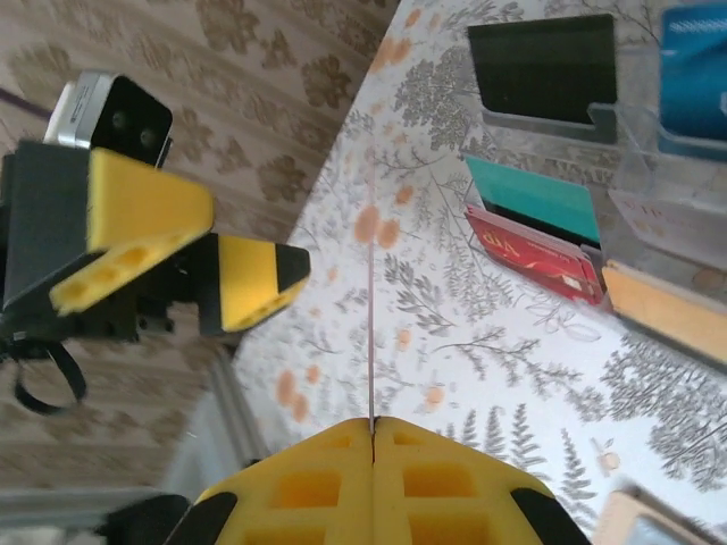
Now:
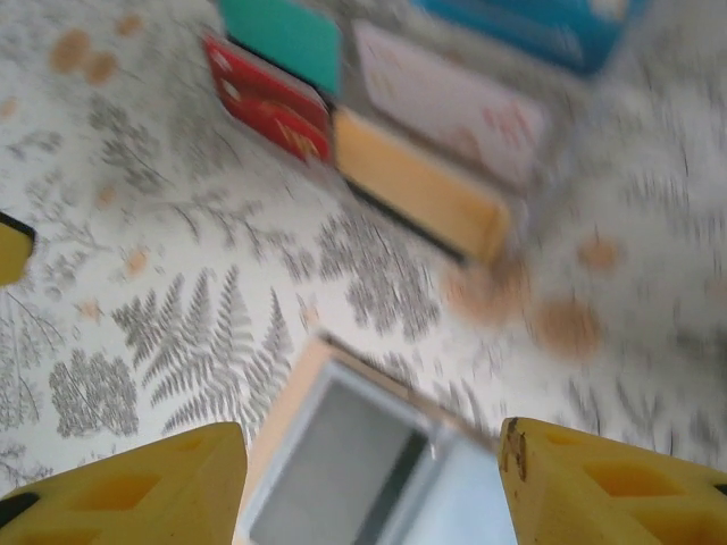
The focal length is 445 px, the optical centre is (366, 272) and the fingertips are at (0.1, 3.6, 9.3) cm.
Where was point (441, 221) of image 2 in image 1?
out of view
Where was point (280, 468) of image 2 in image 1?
out of view
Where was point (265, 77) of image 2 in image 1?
[525, 238]
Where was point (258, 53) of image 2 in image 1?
[516, 217]
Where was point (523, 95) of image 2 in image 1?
out of view
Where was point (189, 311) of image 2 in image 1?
[486, 448]
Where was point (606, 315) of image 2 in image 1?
out of view
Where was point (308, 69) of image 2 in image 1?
[566, 224]
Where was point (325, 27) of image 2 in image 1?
[577, 192]
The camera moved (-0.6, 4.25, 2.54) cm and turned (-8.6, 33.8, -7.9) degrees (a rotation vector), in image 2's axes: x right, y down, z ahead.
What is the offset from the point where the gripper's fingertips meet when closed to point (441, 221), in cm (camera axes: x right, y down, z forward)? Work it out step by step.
Same point in image 1: out of view, so can't triangulate
Estimated depth ≈ 20.0 cm
Right of the camera = (x - centre x) × depth / focal length = (441 - 366) × 20.0 / 445 = 3.4 cm
Down from the camera = (y - centre y) × depth / focal length = (221 - 272) × 20.0 / 445 = -2.3 cm
Offset = (right, down, depth) - fingertips = (3.4, -2.3, 20.0) - (0.1, 3.6, 9.3) = (3.3, -5.9, 10.7) cm
Would the fingertips close on that exact spot? no
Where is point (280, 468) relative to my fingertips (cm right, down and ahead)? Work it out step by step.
Same point in image 1: out of view, so can't triangulate
Estimated depth ≈ 21.5 cm
Right of the camera = (x - centre x) × depth / focal length = (280 - 366) × 21.5 / 445 = -4.2 cm
Down from the camera = (y - centre y) × depth / focal length = (468 - 272) × 21.5 / 445 = 9.5 cm
Offset = (right, down, depth) - fingertips = (-4.2, 9.5, 21.5) - (0.1, 3.6, 9.3) = (-4.3, 5.9, 12.2) cm
Would the fingertips close on that exact spot? no
